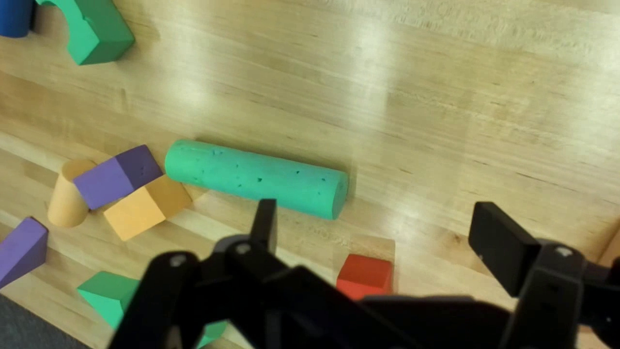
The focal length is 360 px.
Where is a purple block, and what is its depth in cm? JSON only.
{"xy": [106, 183], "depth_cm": 34.2}
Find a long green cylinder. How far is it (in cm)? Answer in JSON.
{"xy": [248, 175], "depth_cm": 28.0}
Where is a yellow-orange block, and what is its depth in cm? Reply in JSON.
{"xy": [160, 199], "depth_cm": 33.4}
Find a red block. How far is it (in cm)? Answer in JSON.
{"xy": [364, 277], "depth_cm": 28.0}
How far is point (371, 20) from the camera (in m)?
0.24
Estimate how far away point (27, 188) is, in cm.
47.1
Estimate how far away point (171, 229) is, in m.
0.39
